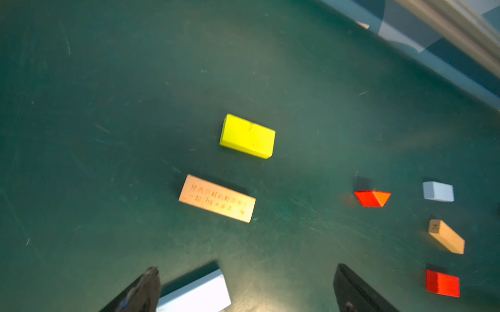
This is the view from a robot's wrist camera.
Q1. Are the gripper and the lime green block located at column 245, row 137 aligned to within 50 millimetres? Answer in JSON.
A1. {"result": true}

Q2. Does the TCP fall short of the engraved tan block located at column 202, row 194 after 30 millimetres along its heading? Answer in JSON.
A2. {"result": true}

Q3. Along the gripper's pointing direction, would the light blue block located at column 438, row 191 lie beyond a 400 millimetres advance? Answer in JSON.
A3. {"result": false}

